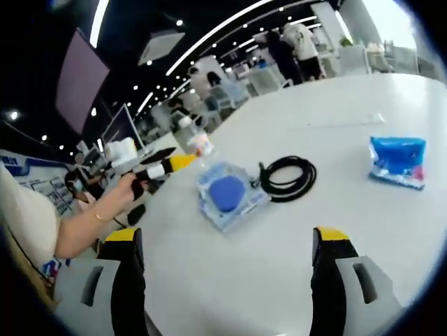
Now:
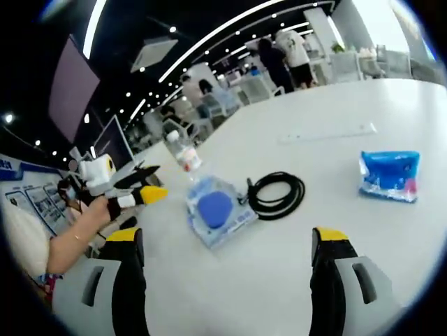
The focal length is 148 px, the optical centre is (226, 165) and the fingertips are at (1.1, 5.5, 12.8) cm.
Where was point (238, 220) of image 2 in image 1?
[251, 202]
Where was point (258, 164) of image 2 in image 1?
[269, 150]
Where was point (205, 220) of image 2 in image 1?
[217, 205]
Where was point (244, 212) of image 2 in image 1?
[257, 194]
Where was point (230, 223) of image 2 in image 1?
[243, 205]
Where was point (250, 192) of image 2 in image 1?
[262, 176]
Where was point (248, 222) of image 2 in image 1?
[261, 203]
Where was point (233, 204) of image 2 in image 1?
[245, 188]
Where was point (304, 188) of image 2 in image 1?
[315, 172]
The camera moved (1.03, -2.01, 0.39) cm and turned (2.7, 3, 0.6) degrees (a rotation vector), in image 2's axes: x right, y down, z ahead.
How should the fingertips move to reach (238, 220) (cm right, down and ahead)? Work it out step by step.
In image 1: (251, 202)
Lens distortion: too large to triangulate
Estimated depth ≈ 24.0 cm
Right of the camera ≈ 2.1 cm
Down from the camera ≈ 9.5 cm
From the fingertips = (right, down, depth) - fingertips = (2.1, 9.5, 24.0) - (1.1, 5.5, 12.8) = (1.0, 4.0, 11.2) cm
Between the fingers? no
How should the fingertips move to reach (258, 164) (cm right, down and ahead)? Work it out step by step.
In image 1: (269, 150)
Lens distortion: small
Corrected for the turn = (269, 150) rotated by (-2.7, -3, -0.6) degrees = (260, 157)
Parallax in y = 157 - 164 = -7 px, too small to triangulate
Estimated depth ≈ 37.8 cm
Right of the camera ≈ 8.4 cm
Down from the camera ≈ -0.1 cm
From the fingertips = (right, down, depth) - fingertips = (8.4, -0.1, 37.8) - (1.1, 5.5, 12.8) = (7.3, -5.6, 25.0) cm
Between the fingers? no
